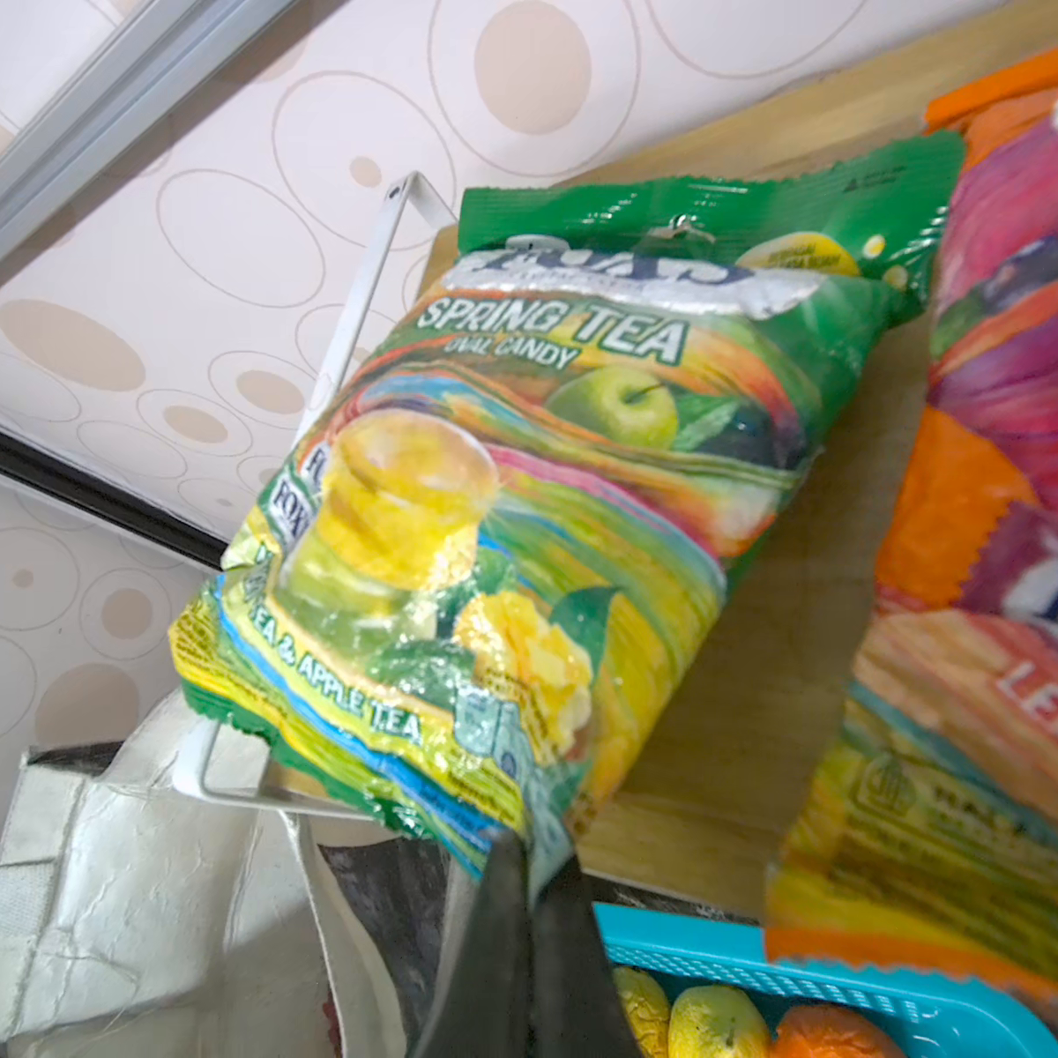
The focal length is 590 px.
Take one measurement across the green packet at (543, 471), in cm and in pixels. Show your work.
True size ≈ 15.1 cm
Opposite edges: (339, 796), (727, 181)
Size in pixels = sqrt((727 - 339)^2 + (796 - 181)^2) = 727 px
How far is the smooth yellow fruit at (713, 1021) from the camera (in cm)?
32.1
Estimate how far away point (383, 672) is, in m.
0.105
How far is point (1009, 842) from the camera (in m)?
0.065
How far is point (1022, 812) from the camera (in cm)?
6.5
